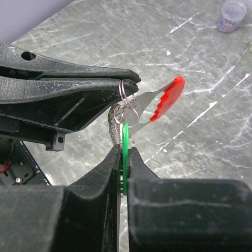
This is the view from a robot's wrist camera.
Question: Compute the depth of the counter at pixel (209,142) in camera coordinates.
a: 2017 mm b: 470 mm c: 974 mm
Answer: b

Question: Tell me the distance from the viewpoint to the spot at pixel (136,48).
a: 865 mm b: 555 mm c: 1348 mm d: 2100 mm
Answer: b

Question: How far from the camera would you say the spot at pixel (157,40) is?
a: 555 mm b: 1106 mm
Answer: a

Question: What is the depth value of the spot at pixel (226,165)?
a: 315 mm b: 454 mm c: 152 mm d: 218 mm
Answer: b

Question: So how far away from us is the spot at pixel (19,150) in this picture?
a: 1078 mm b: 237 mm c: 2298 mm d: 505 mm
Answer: d

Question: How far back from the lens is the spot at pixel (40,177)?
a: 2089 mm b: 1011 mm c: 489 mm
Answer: c

